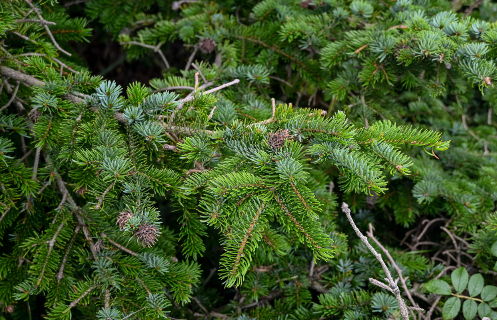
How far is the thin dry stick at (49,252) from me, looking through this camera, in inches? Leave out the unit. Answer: 29.5
